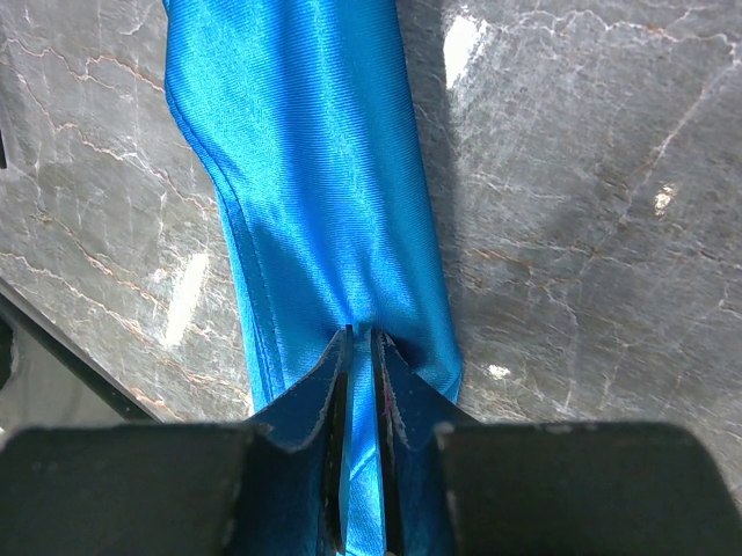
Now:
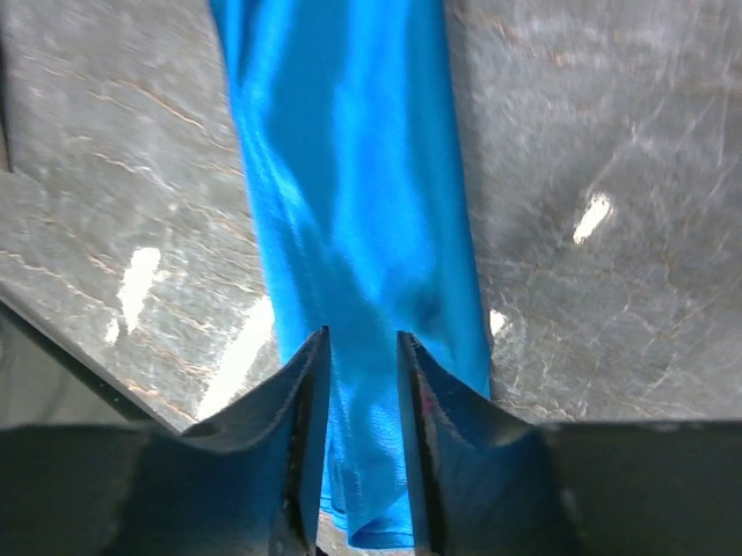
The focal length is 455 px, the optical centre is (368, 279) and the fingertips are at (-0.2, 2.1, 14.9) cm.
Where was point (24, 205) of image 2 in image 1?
[23, 203]
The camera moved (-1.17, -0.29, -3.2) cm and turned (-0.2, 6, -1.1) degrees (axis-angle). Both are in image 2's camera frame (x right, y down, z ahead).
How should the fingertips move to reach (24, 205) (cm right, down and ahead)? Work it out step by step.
Match in image 1: (23, 203)
Lens distortion: small
Corrected for the turn = (23, 203) rotated by (0.2, -6, 1.1) degrees = (-57, 187)
Parallax in x = -57 − 24 = -81 px
Pixels from centre = -57 − 368 = -425 px
Depth = (focal length × move right − pixels from centre × move ahead) ÷ parallax = (455 × (-1.17) − (-425) × (-3.2)) ÷ (-81) = (-532.35 − 1360) ÷ (-81) = -1892.35 ÷ (-81) = 23.4 cm
Right of the camera ≈ -18.0 cm
Down from the camera ≈ -3.8 cm
Offset = (right, down, depth) − fingertips = (-18.0, -3.8, 23.4) − (-0.2, 2.1, 14.9) = (-17.8, -5.9, 8.5) cm
Between the fingers? no
